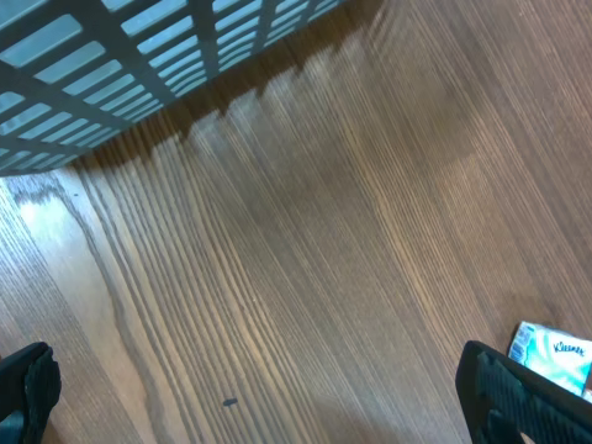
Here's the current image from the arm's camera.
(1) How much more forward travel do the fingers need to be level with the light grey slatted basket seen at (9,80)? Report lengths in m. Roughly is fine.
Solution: About 0.07 m.
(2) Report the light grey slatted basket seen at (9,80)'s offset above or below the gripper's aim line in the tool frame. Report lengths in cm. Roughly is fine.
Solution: 6 cm up.
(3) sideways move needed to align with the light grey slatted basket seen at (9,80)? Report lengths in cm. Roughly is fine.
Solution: 9 cm to the left.
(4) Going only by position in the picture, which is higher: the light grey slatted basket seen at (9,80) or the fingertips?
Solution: The light grey slatted basket seen at (9,80).
